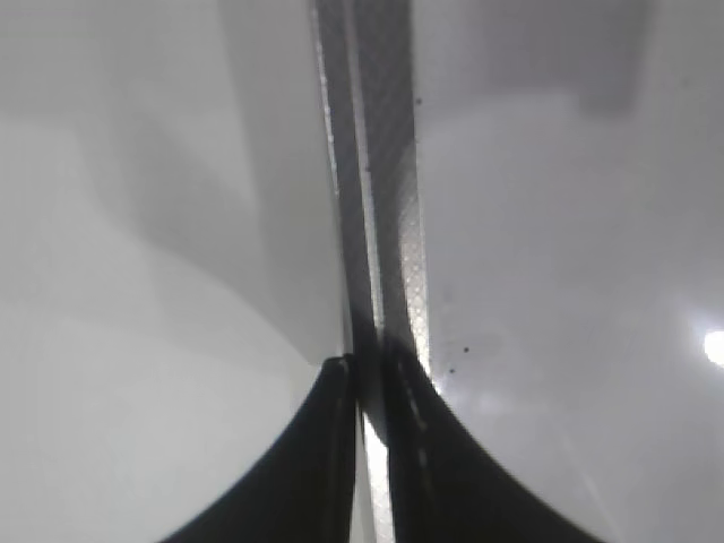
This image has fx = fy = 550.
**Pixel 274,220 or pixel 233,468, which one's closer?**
pixel 274,220

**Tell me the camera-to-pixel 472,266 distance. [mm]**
116 millimeters

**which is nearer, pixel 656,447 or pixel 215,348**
pixel 215,348

